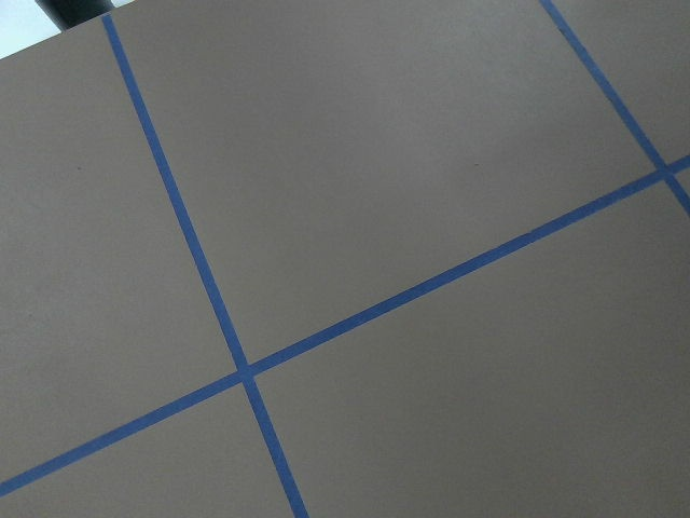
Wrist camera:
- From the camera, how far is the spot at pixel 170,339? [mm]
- Depth: 425 millimeters.
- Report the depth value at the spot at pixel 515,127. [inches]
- About 17.9 inches.
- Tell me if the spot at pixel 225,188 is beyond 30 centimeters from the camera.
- Yes
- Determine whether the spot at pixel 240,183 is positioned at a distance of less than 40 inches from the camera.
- Yes
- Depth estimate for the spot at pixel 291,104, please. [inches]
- Estimated at 18.7 inches.
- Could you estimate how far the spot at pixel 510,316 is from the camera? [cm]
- About 41.3 centimeters from the camera.
